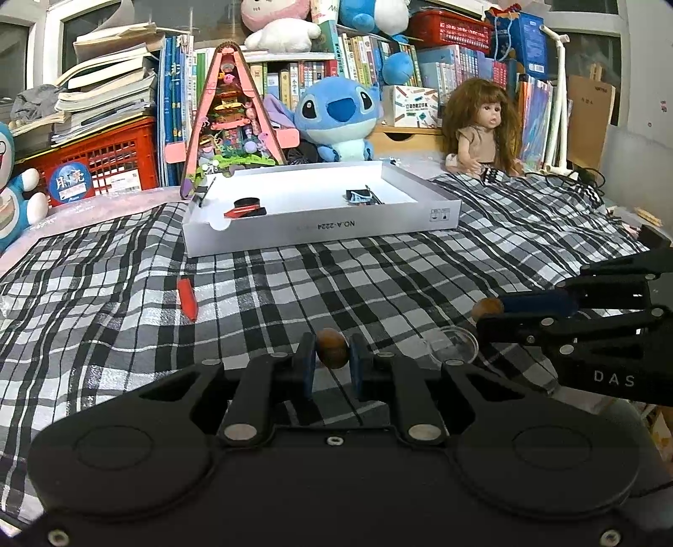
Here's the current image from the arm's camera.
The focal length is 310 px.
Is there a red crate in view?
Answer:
yes
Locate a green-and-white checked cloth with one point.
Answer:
green-and-white checked cloth not visible
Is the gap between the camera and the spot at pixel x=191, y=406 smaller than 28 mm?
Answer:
no
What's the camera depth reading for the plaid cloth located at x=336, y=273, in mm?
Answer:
260 mm
